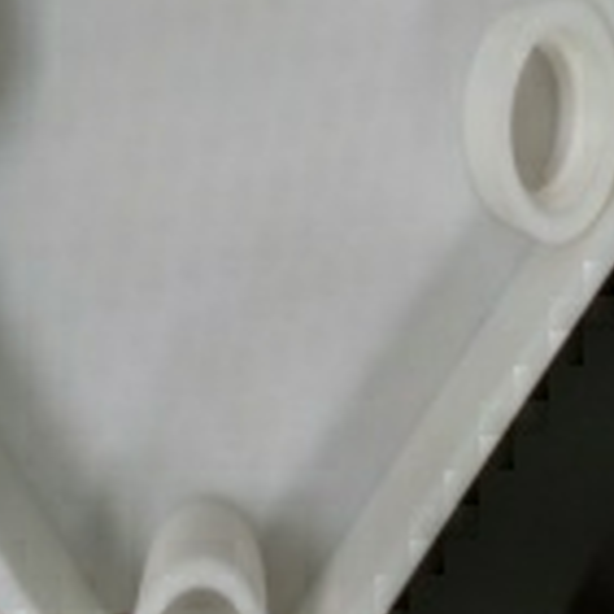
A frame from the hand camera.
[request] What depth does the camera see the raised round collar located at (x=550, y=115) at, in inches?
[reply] 7.3 inches.
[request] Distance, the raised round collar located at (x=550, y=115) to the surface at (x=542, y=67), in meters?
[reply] 0.008 meters.
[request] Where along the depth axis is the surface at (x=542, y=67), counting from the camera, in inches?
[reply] 7.3 inches.
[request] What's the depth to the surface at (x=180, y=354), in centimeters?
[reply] 18.5 centimeters.
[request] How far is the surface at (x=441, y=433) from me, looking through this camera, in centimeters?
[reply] 17.9 centimeters.
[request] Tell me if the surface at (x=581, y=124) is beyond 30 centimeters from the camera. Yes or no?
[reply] No.
